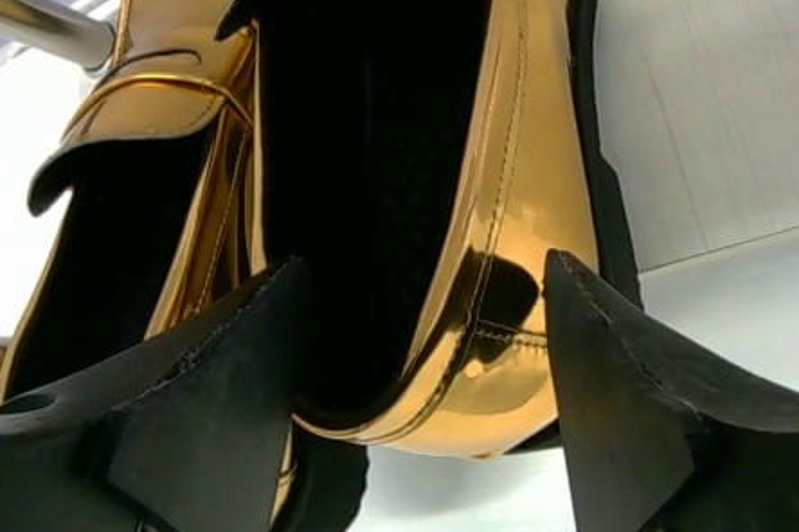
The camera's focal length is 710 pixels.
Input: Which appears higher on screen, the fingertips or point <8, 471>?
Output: the fingertips
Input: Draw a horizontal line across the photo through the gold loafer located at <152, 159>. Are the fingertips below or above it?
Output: below
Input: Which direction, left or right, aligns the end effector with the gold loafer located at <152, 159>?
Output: left
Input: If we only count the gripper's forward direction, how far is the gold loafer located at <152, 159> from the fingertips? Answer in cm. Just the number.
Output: 6.1
